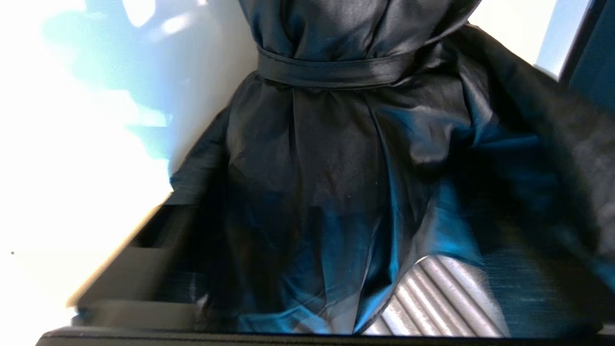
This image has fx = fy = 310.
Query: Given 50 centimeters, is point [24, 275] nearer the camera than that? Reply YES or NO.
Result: YES
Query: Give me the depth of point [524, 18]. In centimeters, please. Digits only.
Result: 17.8
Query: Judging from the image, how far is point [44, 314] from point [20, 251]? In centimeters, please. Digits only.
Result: 5.6
